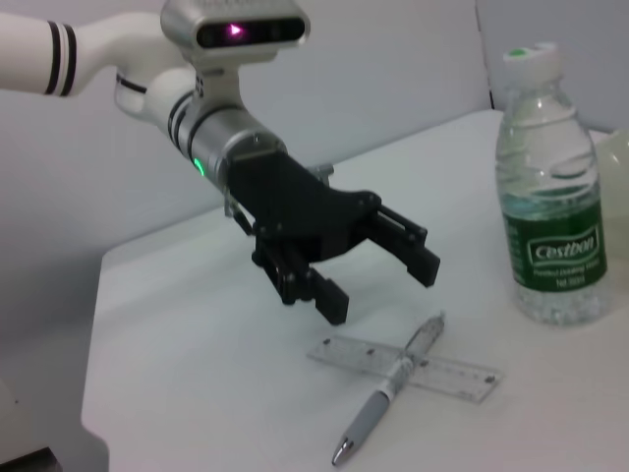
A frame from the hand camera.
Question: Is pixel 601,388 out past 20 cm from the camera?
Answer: Yes

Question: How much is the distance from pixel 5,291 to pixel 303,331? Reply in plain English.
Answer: ~51.4 cm

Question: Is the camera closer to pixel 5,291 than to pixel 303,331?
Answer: No

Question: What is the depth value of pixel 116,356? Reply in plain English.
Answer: It's about 53.2 cm away.

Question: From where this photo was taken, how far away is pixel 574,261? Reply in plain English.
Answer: Somewhere near 36.4 cm.

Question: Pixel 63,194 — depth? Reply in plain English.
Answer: Somewhere near 77.4 cm.

